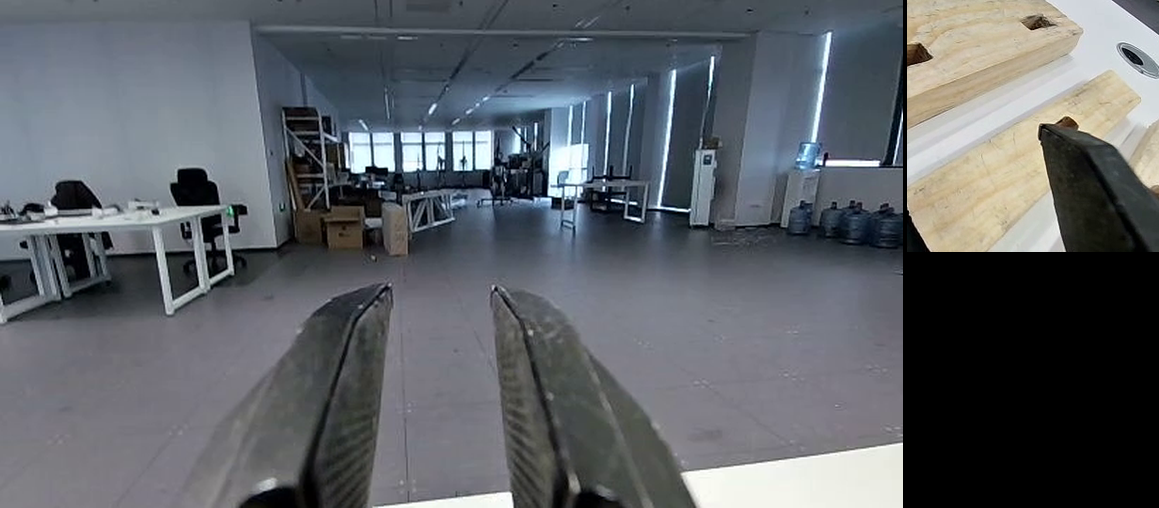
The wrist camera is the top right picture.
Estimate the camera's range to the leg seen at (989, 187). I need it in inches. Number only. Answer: 4.8
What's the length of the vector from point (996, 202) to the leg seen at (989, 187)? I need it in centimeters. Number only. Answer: 0.7
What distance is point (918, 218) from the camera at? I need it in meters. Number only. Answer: 0.098
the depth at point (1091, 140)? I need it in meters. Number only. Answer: 0.083
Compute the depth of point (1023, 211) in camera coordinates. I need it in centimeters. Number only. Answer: 12.6
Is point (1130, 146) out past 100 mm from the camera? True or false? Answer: True
